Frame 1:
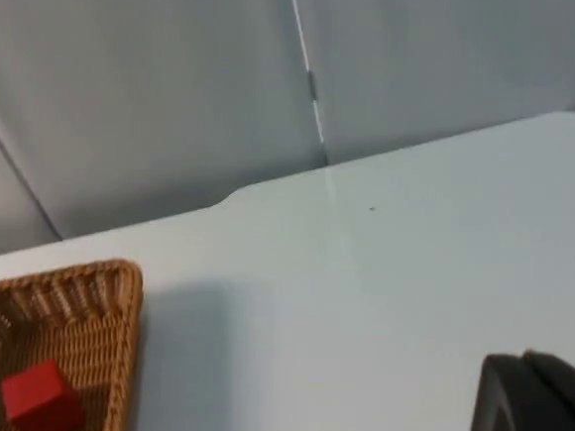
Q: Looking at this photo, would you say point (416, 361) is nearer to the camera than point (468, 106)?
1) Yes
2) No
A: 1
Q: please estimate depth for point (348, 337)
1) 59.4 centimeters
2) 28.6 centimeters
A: 1
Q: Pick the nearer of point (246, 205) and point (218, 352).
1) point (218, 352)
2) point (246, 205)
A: 1
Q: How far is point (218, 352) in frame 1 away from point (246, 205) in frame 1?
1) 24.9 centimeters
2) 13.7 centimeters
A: 1
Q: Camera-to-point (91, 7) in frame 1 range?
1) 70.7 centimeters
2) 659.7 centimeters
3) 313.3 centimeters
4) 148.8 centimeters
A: 1
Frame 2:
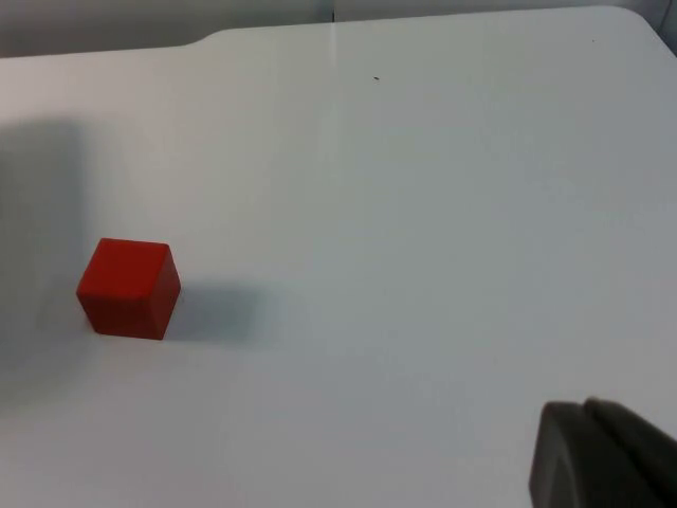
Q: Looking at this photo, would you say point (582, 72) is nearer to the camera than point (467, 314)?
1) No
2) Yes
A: 1
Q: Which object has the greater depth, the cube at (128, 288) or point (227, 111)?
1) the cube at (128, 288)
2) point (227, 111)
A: 2
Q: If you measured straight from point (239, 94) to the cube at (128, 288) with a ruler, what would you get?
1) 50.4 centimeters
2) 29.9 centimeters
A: 2
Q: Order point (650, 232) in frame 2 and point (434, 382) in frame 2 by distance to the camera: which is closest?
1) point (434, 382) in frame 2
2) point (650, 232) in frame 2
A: 1
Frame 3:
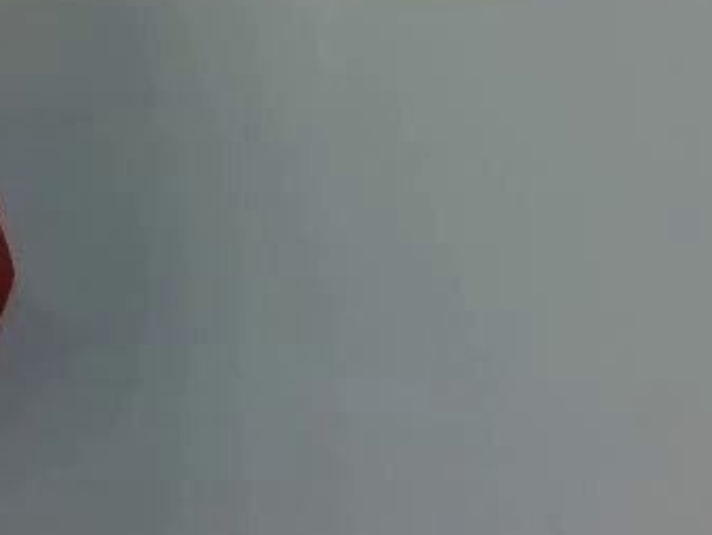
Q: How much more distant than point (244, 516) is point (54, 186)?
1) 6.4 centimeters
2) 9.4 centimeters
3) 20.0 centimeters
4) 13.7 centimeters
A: 2
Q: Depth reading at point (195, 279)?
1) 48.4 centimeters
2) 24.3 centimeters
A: 1
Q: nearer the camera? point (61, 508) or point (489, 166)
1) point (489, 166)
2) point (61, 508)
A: 2
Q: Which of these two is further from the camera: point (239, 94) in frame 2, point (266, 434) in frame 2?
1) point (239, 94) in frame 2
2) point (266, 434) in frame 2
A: 1
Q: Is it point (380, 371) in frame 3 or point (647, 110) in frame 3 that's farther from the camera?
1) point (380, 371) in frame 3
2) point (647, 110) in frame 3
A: 2
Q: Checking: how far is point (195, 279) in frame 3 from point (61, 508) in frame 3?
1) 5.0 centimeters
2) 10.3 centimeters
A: 2
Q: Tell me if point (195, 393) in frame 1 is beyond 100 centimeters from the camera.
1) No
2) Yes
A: 1
